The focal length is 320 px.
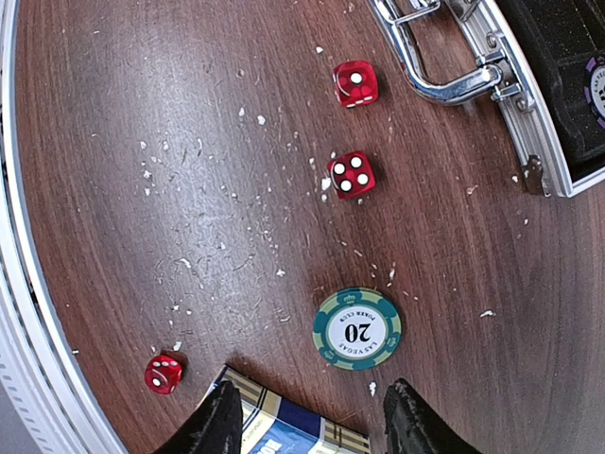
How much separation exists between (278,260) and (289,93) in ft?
0.245

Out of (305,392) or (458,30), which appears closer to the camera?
(458,30)

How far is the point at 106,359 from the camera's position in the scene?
0.158 metres

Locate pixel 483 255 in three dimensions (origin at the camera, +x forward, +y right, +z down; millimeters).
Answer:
(135, 83, 14)

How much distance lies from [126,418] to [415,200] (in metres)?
0.221

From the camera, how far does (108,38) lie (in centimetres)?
13.6

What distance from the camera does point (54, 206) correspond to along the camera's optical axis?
150 mm

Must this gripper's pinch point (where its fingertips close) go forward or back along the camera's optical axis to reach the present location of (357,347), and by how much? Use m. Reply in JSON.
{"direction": "forward", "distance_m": 0.045}

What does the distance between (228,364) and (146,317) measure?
2.00 inches

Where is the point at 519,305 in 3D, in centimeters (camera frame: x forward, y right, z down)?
(13.6, 10.9, 4.1)

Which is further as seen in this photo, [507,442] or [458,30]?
[507,442]

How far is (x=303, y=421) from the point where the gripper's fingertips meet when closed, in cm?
6.5

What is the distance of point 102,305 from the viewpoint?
0.154 m

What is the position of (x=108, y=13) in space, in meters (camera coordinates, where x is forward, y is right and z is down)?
(0.134, -0.117, -0.124)

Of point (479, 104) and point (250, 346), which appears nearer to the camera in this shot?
point (479, 104)

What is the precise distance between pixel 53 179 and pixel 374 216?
182 millimetres

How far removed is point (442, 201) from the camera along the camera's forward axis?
13.4 cm

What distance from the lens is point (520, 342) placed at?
138 mm

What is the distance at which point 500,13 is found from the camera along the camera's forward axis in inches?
3.56

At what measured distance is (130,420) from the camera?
16.3 centimetres

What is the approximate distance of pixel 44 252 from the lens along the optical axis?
0.505 feet

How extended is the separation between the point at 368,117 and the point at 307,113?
2.6 centimetres

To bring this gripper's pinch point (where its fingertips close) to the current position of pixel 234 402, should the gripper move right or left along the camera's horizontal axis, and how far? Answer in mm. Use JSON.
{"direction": "left", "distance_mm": 24}

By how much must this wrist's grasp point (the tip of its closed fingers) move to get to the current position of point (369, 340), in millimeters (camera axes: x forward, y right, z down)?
(44, 26, -3)

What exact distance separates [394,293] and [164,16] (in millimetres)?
181
